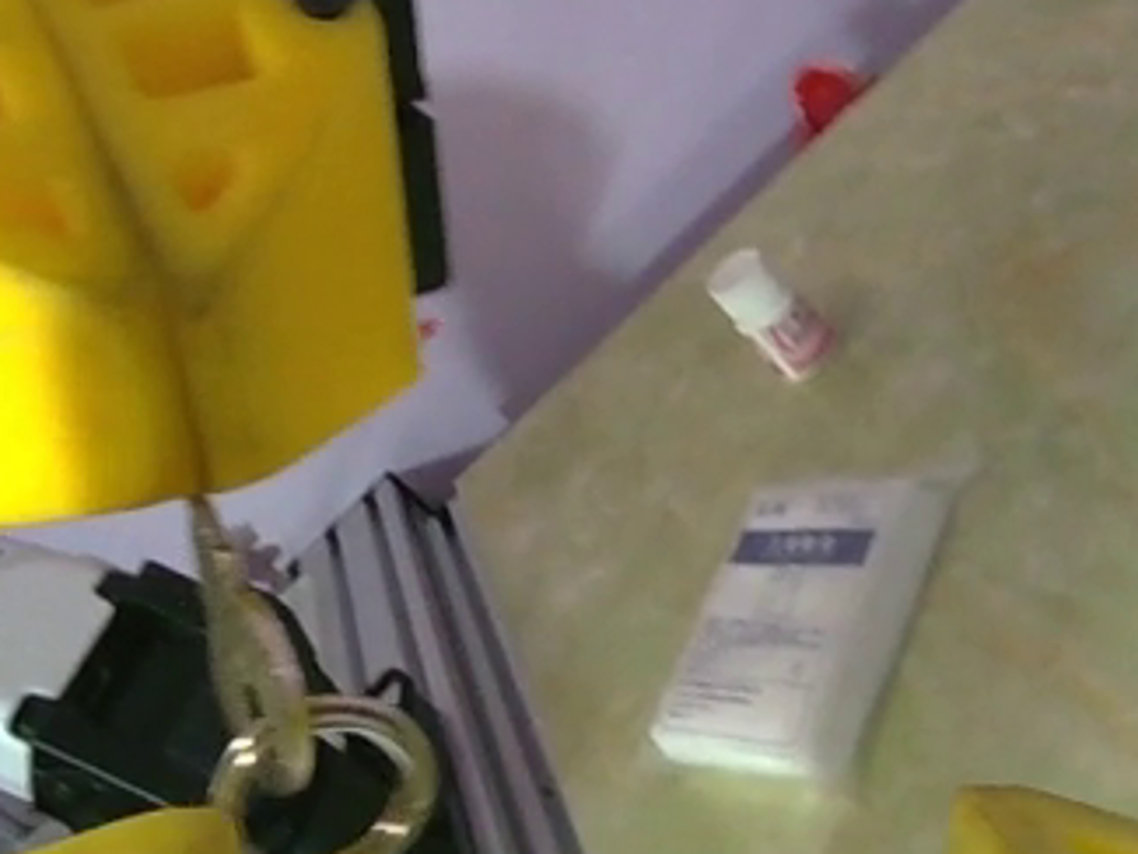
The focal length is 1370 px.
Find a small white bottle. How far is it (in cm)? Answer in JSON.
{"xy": [768, 313], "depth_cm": 53.0}
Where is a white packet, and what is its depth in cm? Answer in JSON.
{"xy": [810, 624], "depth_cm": 40.4}
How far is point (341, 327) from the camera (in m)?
0.101
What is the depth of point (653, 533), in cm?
54.3
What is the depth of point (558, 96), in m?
0.739
